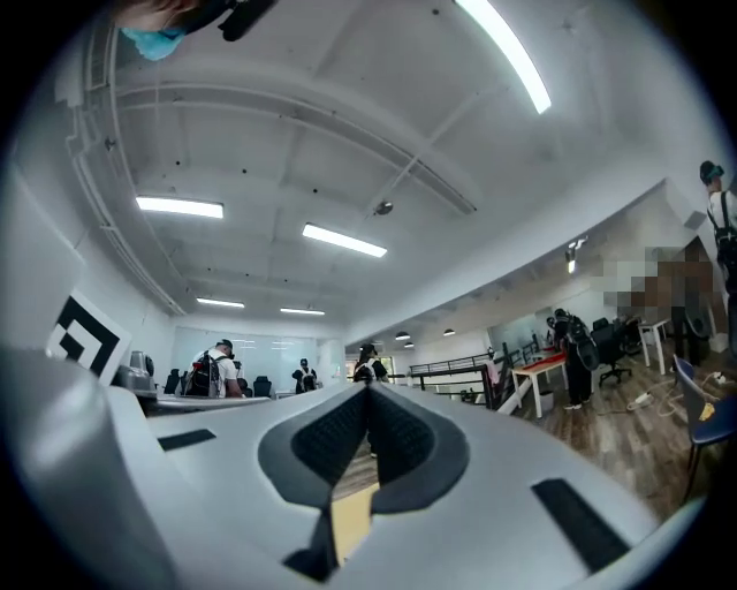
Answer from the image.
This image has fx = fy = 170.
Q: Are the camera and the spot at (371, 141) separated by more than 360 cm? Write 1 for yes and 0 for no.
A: 0
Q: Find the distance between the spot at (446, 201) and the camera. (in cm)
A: Roughly 246.4 cm from the viewpoint.
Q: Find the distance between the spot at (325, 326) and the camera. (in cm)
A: It's 601.2 cm away.
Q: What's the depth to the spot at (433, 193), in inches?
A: I'd estimate 91.3 in.
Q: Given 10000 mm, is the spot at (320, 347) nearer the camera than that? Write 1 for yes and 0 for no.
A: 1
